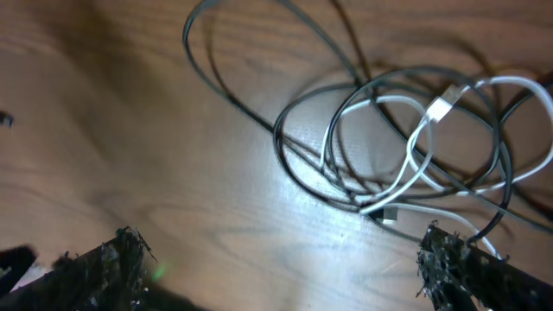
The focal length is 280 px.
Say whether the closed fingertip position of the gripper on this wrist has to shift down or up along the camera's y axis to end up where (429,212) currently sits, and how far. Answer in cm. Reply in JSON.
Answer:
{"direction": "down", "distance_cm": 2.1}

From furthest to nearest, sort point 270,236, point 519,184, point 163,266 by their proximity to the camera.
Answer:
point 163,266, point 270,236, point 519,184

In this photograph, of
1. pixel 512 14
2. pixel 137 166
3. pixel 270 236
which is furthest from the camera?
pixel 137 166

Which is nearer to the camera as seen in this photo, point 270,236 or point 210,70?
point 210,70

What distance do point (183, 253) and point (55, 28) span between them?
1.072 feet

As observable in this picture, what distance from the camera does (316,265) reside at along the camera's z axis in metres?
0.336

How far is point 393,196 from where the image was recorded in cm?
26.0

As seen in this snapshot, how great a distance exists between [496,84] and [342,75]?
113 mm

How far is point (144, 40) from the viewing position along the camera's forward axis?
0.945 ft

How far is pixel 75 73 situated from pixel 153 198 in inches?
7.14

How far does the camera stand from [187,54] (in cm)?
27.8

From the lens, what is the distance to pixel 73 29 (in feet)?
1.025

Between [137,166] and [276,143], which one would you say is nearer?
[276,143]

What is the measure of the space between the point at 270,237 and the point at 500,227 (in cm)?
23.0

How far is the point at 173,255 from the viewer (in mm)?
421

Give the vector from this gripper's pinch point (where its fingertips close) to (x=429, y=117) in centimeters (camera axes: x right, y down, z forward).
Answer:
(12.3, -6.4, 12.5)

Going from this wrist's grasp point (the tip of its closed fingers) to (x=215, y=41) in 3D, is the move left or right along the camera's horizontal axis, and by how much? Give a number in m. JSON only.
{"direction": "left", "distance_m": 0.055}

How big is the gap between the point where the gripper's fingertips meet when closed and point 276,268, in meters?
0.288

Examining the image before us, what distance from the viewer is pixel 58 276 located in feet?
0.211

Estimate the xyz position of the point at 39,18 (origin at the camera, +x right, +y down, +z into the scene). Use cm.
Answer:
(-27.2, -15.7, 32.2)

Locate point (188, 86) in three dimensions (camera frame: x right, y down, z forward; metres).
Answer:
(-0.089, -0.070, 0.293)

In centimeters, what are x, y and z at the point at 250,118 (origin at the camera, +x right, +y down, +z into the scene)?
(-2.4, -3.6, 28.4)

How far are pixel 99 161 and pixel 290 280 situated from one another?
30.7 centimetres

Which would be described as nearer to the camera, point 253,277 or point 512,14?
point 512,14

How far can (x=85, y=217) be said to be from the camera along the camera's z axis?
458 mm

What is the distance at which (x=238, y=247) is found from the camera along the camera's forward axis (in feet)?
1.204

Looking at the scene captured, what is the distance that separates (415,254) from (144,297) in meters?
0.438
